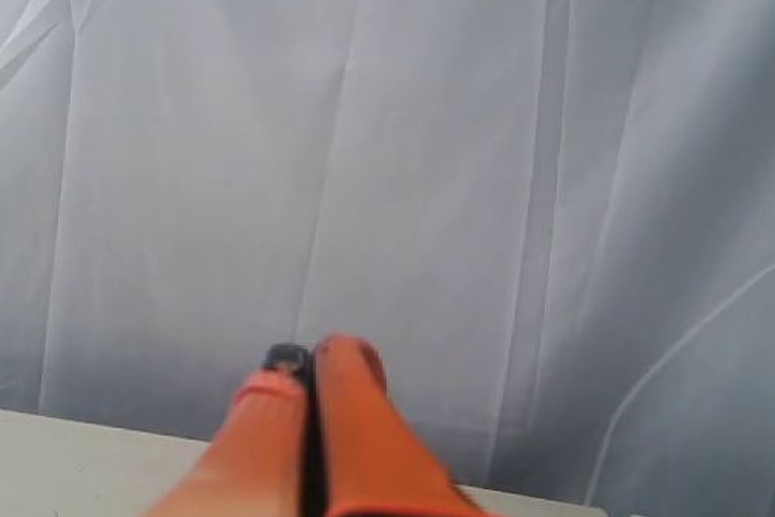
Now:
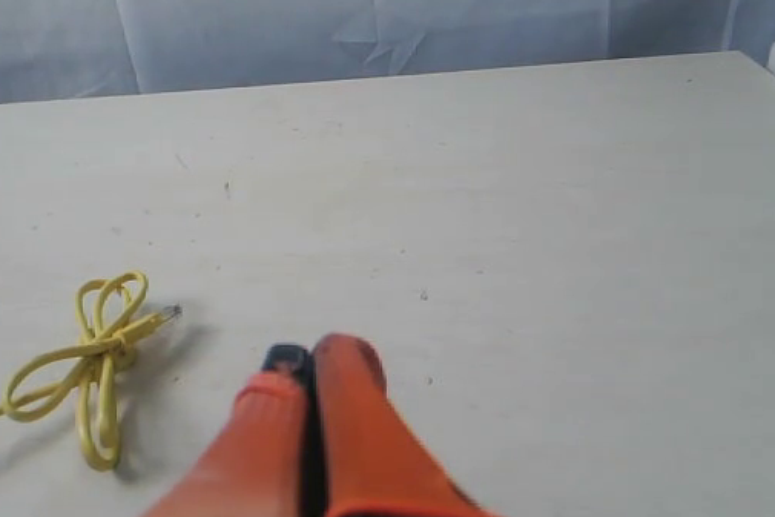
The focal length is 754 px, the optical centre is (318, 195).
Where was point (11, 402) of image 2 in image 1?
out of view
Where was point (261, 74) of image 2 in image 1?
[165, 411]
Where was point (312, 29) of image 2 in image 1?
[225, 383]
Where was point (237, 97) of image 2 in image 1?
[134, 442]
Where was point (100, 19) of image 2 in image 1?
[26, 325]
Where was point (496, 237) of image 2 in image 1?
out of view
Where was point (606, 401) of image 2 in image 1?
out of view
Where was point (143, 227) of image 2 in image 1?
out of view
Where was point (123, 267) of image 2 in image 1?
out of view
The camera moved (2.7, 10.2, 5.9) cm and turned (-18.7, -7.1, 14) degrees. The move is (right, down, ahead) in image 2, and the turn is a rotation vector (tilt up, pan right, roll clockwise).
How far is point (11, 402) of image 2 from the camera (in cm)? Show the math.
Match in image 1: out of view, so can't triangulate
Estimated depth ~ 34.9 cm
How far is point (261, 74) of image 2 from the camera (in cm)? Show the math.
Match in image 1: (165, 411)
Lens distortion: small
With the camera's turn undone = (165, 411) rotated by (18.7, 7.1, -14) degrees = (289, 178)
Parallax in y = 178 - 74 = 104 px
Pixels from centre = 178 - 195 = -17 px
Depth = (focal length * move down - pixels from centre * move ahead) / parallax = (754 * 10.2 - (-17) * 5.9) / 104 = (7690.8 - (-100.3)) / 104 = 7791.1 / 104 = 74.9 cm
